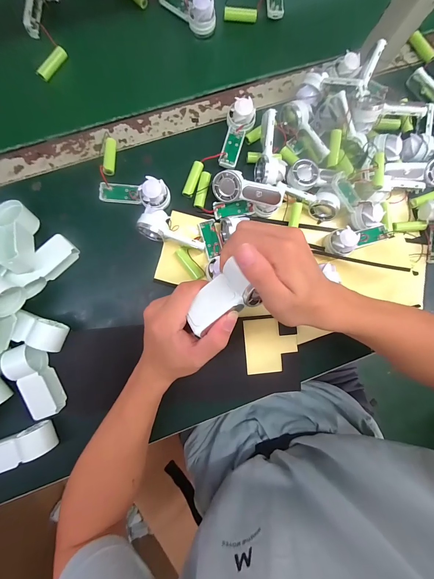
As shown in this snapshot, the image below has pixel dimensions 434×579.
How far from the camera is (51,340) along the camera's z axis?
325 mm

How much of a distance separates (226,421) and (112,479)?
0.227 meters

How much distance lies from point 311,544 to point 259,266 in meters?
0.241

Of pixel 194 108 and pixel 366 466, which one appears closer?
pixel 366 466

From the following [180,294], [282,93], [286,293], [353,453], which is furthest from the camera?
[282,93]

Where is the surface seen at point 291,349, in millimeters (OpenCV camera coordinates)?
(107, 86, 377)

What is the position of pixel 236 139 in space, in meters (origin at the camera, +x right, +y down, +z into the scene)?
(0.028, -0.214, 0.376)

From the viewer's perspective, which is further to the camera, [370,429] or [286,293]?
[370,429]

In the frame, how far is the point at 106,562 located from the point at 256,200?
16.44 inches

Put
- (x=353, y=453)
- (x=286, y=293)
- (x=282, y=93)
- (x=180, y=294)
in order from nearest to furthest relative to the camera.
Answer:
1. (x=286, y=293)
2. (x=180, y=294)
3. (x=353, y=453)
4. (x=282, y=93)

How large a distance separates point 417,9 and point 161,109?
0.342 meters

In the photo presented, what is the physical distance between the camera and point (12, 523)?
0.722 metres

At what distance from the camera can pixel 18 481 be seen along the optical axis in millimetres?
338

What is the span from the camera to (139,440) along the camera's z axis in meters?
0.306

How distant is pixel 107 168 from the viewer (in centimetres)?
35.3

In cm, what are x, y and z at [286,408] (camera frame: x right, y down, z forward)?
(12.0, 20.5, 45.2)

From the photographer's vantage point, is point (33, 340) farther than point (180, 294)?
Yes

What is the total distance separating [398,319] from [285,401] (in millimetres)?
268

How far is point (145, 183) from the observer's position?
1.117 feet

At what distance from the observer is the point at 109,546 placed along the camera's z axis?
0.262 m

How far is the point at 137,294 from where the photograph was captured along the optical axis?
368 mm

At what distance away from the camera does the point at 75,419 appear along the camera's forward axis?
0.379 meters

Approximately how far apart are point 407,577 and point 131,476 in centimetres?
26.3
